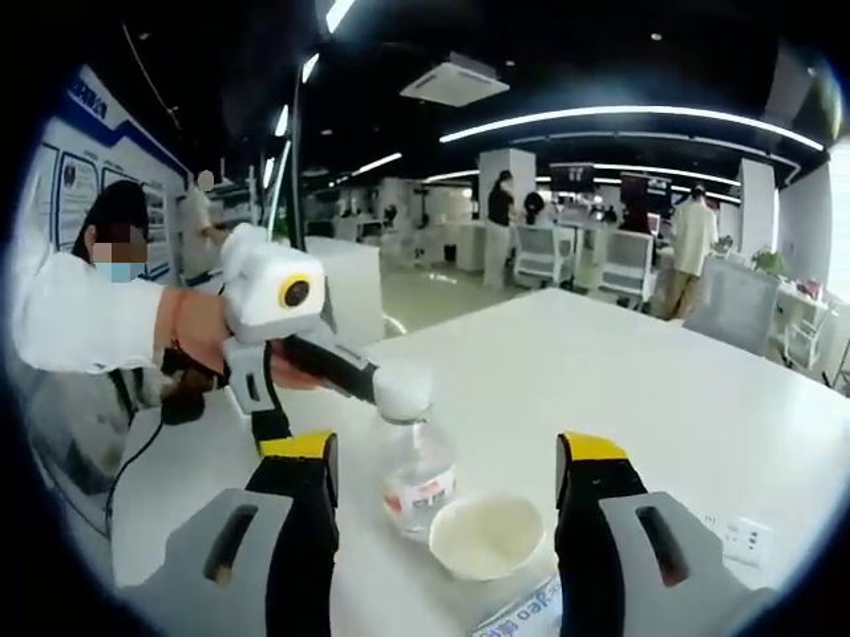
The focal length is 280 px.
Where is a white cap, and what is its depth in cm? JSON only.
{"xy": [403, 385], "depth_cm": 14.1}
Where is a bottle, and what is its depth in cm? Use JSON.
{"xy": [417, 454], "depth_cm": 14.8}
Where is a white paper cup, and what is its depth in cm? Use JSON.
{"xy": [485, 536], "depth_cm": 14.0}
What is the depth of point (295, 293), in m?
0.18
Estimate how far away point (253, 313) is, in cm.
15.5
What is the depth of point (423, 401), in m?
0.14
